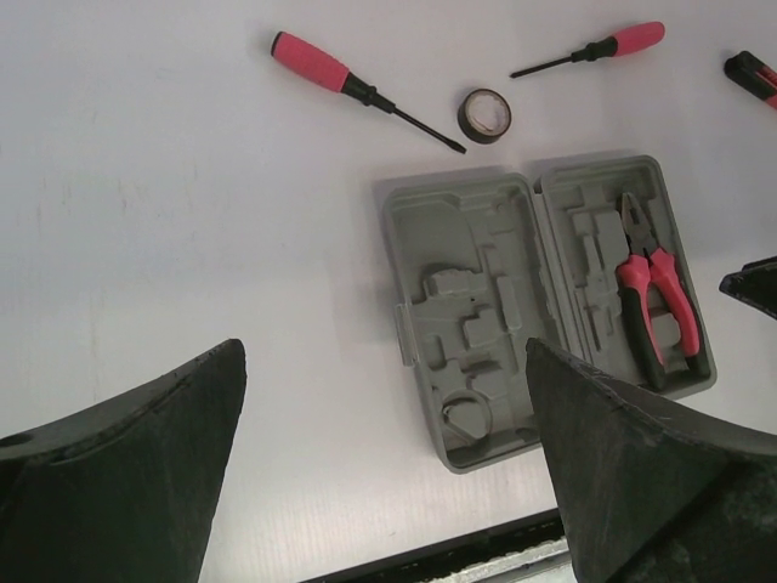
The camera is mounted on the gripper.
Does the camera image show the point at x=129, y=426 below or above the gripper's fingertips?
The point at x=129, y=426 appears below the gripper's fingertips in the camera image.
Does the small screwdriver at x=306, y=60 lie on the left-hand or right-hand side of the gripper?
That's left.
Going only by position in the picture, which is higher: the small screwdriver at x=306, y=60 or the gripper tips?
In the picture, the small screwdriver at x=306, y=60 appears higher than the gripper tips.
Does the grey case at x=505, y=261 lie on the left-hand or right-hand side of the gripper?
That's right.
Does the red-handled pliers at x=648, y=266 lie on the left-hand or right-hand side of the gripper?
That's right.
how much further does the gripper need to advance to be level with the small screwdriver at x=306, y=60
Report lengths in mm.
About 256 mm, forward only.
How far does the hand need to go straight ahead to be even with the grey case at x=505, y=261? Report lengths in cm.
17.1 cm more.
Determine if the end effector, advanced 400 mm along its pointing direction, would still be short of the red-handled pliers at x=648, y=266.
Nope.
